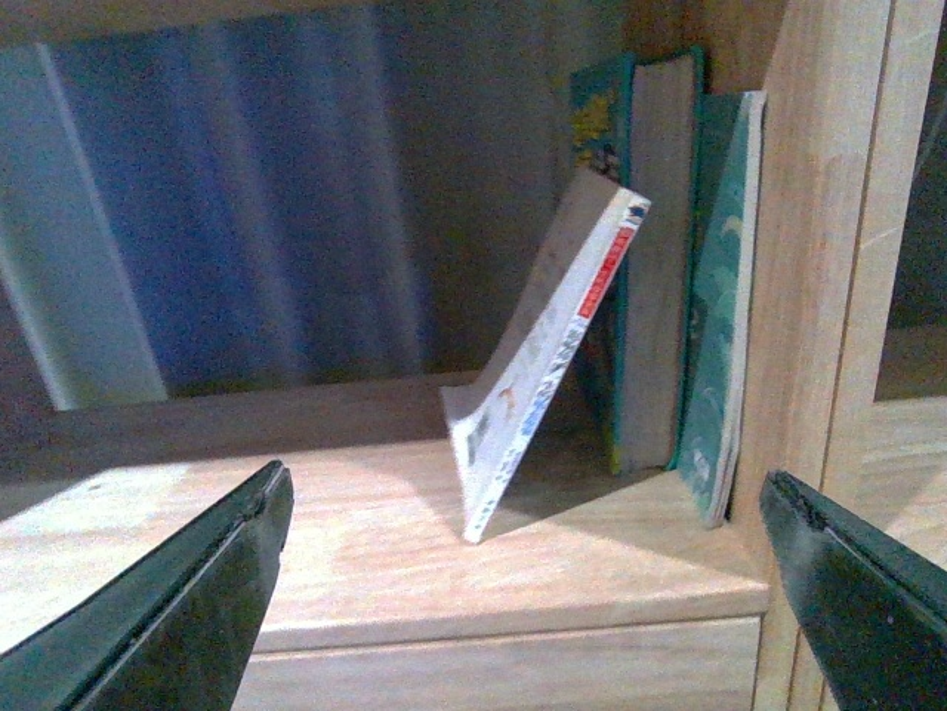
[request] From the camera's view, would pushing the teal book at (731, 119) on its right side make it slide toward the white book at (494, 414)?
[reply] yes
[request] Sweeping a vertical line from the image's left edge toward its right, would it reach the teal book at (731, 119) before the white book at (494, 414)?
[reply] no
